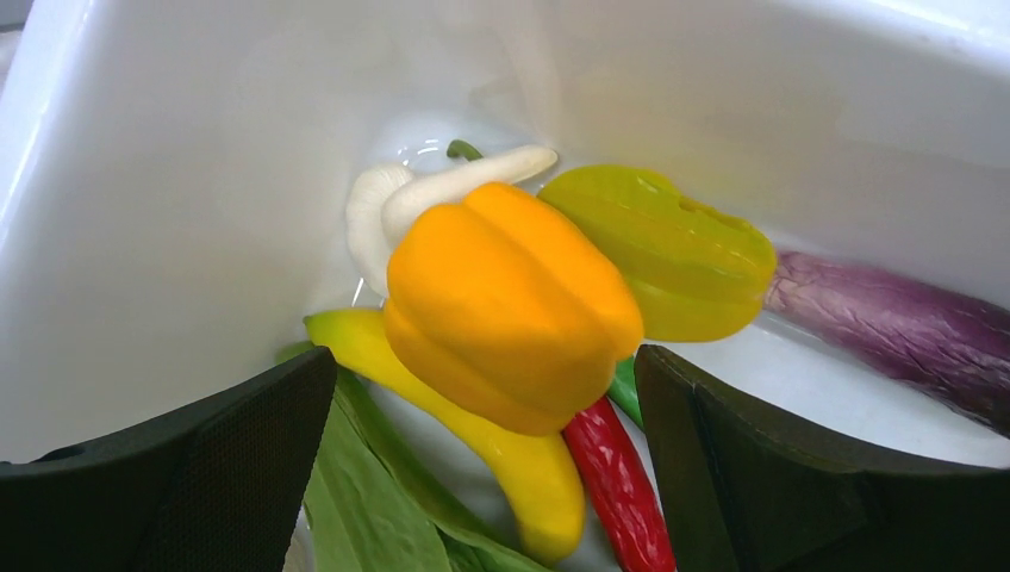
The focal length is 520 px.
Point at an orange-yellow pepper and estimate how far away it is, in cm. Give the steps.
Pixel: (513, 318)
Edges: (405, 236), (609, 380)
Apparent span = √((609 - 405)² + (380 - 236)²) = 250 px
Actual span ≈ 8.2 cm
Depth = focal length · actual span / apparent span = 520 · 8.2 / 250 = 17.1 cm
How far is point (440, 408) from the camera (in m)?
0.215
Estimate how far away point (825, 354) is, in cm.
23.0
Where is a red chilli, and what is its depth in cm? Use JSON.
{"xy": [615, 479], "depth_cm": 21.6}
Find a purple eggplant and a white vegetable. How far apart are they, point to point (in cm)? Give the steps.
Purple eggplant: pixel (923, 333), depth ≈ 19.3 cm
White vegetable: pixel (521, 163), depth ≈ 21.6 cm
Offset across the image ≈ 16.7 cm
Depth offset = 21.6 - 19.3 = 2.3 cm
Total distance = √(offset across the image² + depth offset²) = √(16.7² + 2.3²) = 16.9 cm
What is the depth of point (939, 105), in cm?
10.4
